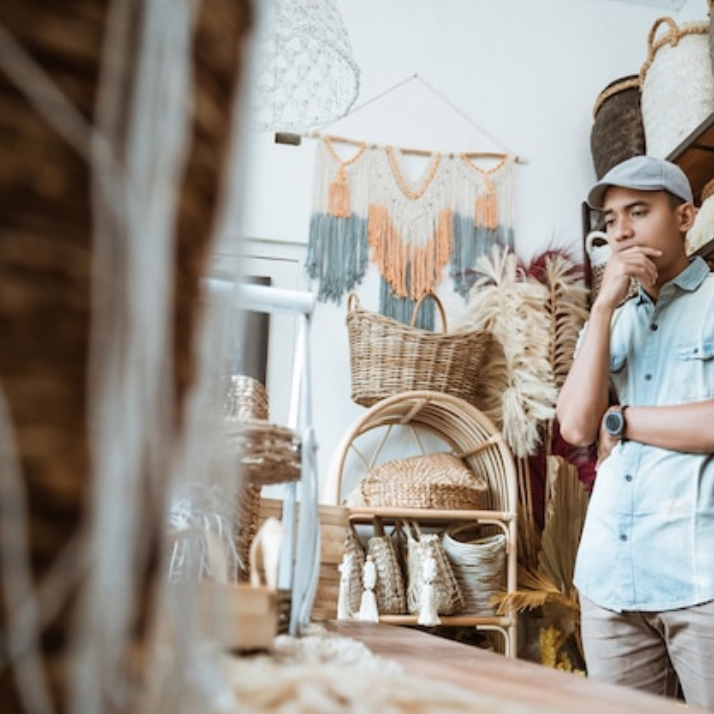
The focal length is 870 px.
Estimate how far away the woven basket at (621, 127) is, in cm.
313.5
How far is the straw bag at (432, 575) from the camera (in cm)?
248.0
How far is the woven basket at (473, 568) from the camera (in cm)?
255.9
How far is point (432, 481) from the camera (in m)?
2.59
